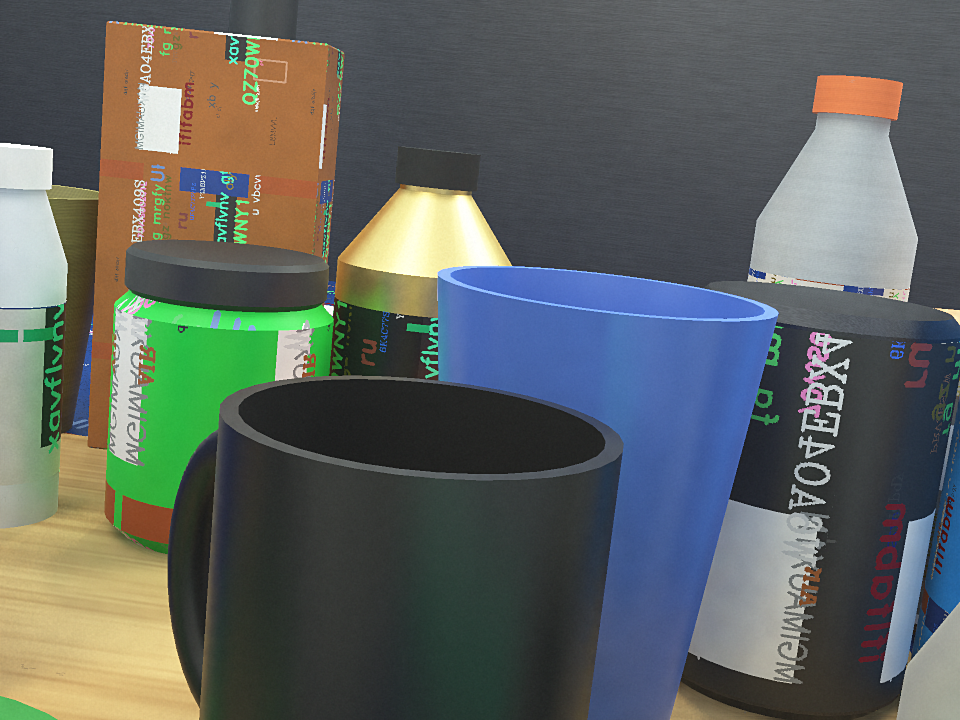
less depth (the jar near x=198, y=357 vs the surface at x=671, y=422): The surface at x=671, y=422.
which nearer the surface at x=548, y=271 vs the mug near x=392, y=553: The mug near x=392, y=553.
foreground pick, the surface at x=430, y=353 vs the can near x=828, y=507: The can near x=828, y=507.
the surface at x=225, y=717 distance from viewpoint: 18.1 cm.
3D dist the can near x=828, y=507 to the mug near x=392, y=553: 16.8 cm.
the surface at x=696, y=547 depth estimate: 25.9 cm.
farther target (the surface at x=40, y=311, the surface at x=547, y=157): The surface at x=547, y=157.
